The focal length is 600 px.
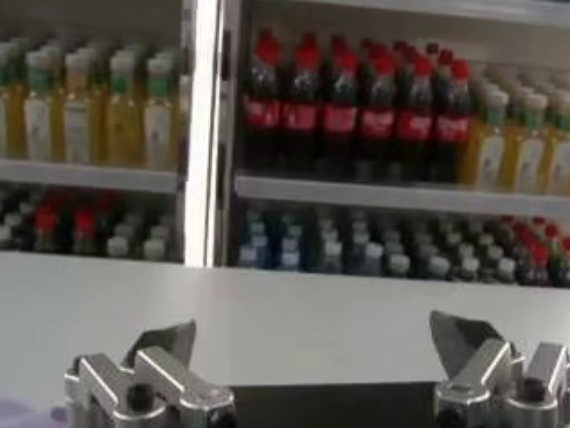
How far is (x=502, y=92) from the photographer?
1.086m

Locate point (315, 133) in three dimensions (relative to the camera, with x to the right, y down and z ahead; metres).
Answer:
(0.058, -0.150, 1.111)

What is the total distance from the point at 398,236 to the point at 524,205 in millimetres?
289

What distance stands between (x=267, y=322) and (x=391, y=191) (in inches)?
25.33

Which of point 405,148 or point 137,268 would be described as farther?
point 405,148

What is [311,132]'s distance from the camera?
109.4 centimetres

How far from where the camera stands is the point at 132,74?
1.066m

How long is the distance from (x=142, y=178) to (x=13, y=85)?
288 mm

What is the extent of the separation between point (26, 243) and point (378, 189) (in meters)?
0.684

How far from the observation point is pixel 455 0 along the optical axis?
40.03 inches

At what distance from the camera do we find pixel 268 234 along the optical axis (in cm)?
128.4

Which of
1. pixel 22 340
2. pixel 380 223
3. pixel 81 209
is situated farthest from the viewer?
pixel 380 223

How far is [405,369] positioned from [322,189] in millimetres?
659

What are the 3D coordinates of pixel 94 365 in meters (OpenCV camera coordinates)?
(-0.058, 0.046, 0.185)

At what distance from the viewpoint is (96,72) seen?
1092 millimetres

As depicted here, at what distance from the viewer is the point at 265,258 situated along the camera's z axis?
3.924 ft

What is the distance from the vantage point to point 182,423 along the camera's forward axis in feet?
0.533

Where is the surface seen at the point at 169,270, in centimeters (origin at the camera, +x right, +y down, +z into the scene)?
(-11.0, 5.4, 58.0)

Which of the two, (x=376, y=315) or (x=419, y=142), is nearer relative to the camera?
(x=376, y=315)

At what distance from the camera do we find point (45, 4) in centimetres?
132.8

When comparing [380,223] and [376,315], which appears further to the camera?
[380,223]

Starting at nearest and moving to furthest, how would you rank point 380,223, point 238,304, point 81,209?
point 238,304 < point 81,209 < point 380,223

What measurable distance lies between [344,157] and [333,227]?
0.207 meters
